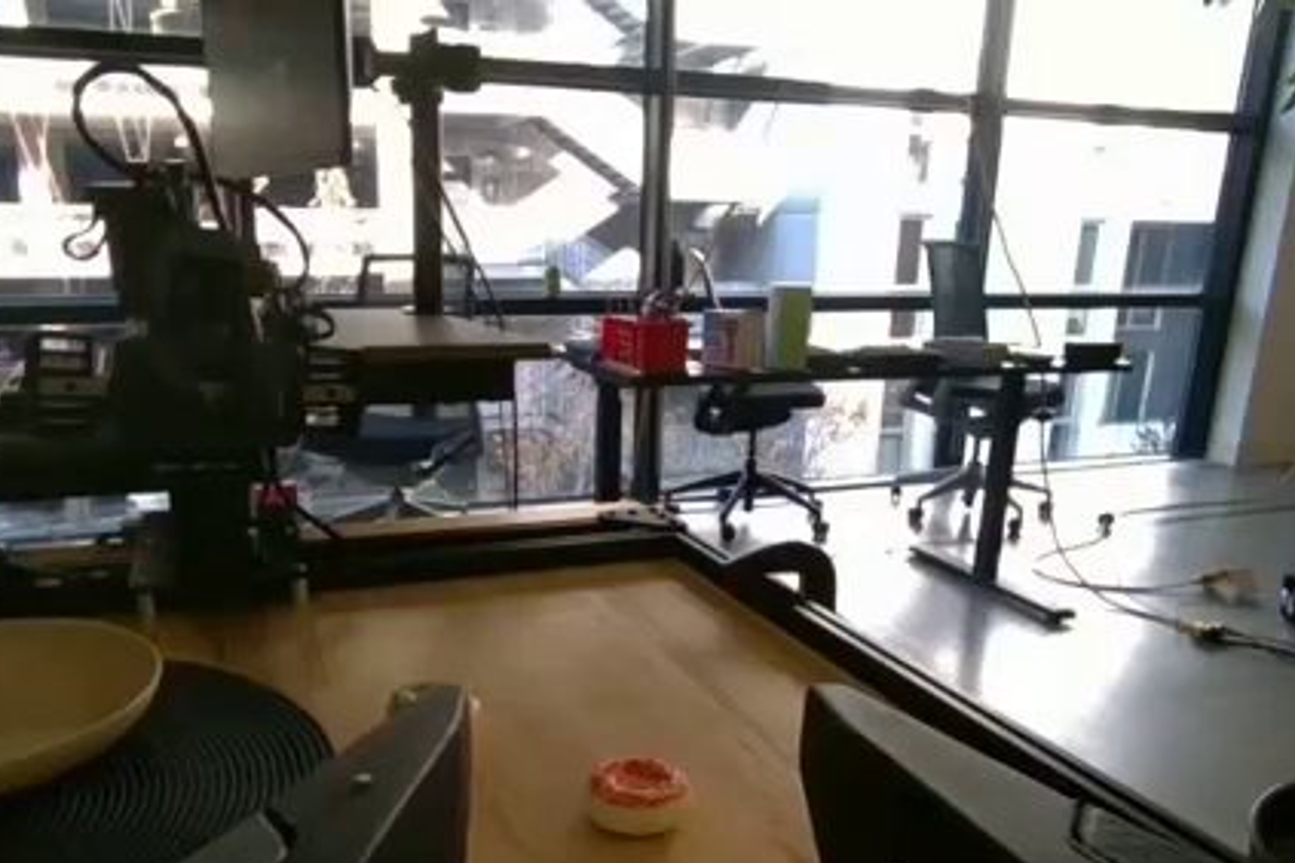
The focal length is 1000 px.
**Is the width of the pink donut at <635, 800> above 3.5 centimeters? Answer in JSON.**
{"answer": true}

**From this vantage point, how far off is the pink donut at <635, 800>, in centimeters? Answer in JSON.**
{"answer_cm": 44.7}

